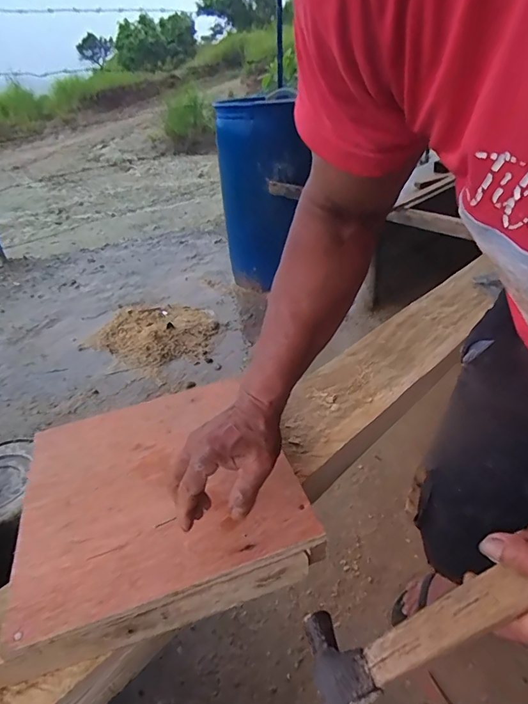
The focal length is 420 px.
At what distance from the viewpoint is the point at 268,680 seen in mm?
813

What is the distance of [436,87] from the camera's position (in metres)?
0.209

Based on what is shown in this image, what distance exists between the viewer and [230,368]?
1868 mm

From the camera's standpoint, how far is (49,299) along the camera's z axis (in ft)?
8.262

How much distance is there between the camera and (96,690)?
1.306 ft

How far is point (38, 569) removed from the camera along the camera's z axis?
0.414 meters

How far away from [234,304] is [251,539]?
6.552 ft

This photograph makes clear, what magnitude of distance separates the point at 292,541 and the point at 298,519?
0.082ft

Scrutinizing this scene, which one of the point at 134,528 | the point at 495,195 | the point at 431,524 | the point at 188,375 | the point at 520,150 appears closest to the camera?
the point at 520,150

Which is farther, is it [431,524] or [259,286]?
[259,286]

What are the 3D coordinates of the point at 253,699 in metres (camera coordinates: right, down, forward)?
(-0.020, 0.660, 0.787)

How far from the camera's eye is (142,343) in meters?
1.972

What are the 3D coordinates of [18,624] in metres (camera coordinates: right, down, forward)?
(-0.216, 0.240, 0.370)

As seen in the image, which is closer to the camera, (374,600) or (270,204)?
(374,600)

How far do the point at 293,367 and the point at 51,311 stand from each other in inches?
91.28

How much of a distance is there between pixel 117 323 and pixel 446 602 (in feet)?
6.834

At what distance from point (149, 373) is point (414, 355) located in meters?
1.281

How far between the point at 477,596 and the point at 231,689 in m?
0.721

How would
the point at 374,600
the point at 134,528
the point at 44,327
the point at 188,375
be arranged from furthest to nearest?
the point at 44,327
the point at 188,375
the point at 374,600
the point at 134,528

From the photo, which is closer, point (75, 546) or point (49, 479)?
point (75, 546)

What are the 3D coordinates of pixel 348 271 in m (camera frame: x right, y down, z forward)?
(0.081, -0.076, 0.405)

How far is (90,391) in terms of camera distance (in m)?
1.716

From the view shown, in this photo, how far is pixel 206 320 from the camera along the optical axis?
219.6 cm
